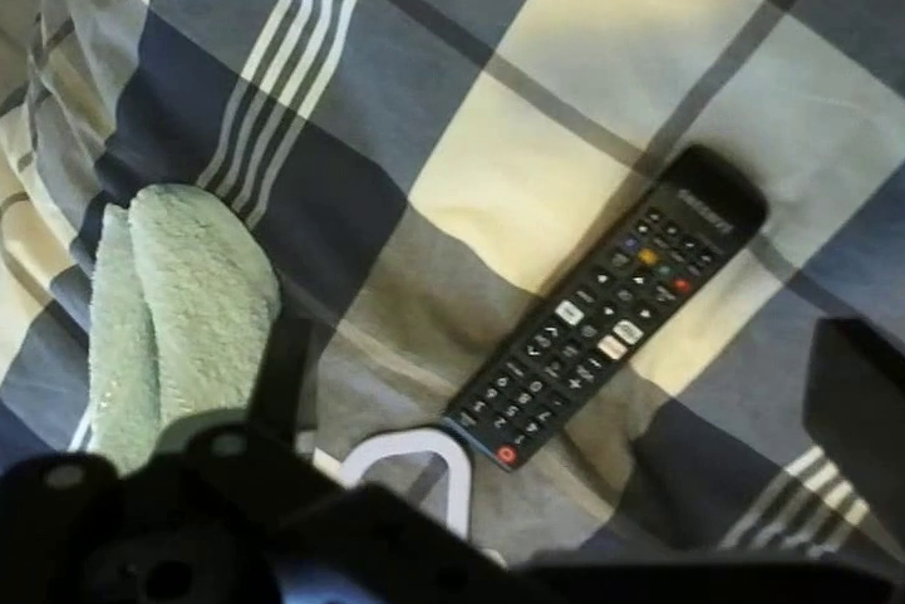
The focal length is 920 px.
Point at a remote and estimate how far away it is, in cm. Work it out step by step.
Location: (614, 312)
Edge pixels: (473, 449), (738, 172)
Size in the image = sqrt((738 - 473)^2 + (449 - 172)^2) = 383 px
Physical size ≈ 17.4 cm
Distance = focal length * physical size / size in the image = 920 * 17.4 / 383 = 41.8 cm
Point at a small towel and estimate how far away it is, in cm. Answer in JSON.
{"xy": [198, 305], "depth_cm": 43.5}
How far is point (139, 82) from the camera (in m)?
0.450
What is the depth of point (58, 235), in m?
0.527
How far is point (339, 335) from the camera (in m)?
0.456
